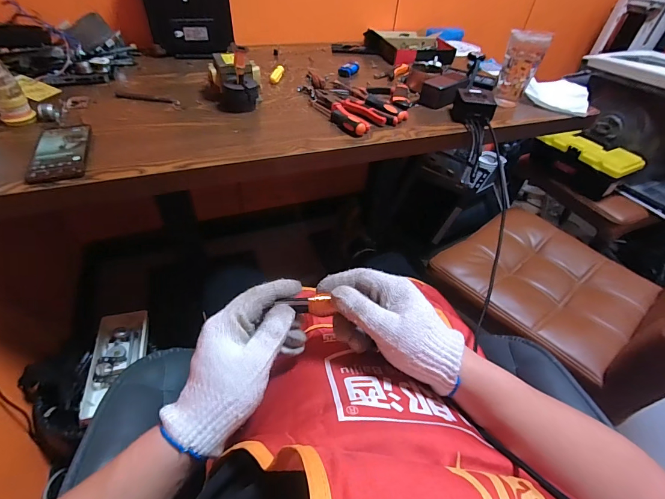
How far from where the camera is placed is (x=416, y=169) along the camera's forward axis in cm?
126.0

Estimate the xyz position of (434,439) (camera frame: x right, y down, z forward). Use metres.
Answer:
(0.078, 0.145, 0.259)

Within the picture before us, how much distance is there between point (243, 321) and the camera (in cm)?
31.5

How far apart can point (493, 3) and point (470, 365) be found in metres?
1.613

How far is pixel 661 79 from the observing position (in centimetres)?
89.3

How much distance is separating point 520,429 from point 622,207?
3.473 ft

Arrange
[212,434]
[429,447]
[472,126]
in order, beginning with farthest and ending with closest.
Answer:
[472,126], [212,434], [429,447]

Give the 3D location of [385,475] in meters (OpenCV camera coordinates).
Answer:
(0.030, 0.126, 0.189)

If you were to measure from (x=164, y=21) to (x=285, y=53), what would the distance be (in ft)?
1.008

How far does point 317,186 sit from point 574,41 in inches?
50.03

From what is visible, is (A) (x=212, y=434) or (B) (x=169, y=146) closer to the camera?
(A) (x=212, y=434)

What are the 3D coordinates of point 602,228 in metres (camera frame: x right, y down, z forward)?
(0.858, -0.066, 1.080)

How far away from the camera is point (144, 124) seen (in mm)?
622

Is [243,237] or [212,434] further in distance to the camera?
[243,237]

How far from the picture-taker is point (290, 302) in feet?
1.113

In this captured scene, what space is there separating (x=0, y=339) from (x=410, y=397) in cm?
81.7

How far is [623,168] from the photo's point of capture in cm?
98.4

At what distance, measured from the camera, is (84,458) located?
38.7 cm

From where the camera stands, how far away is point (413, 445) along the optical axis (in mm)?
252

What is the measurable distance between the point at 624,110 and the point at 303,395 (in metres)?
1.251

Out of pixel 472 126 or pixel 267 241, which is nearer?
pixel 472 126

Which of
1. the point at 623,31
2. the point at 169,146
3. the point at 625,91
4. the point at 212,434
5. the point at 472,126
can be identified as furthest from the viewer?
the point at 623,31

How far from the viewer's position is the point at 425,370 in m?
0.312
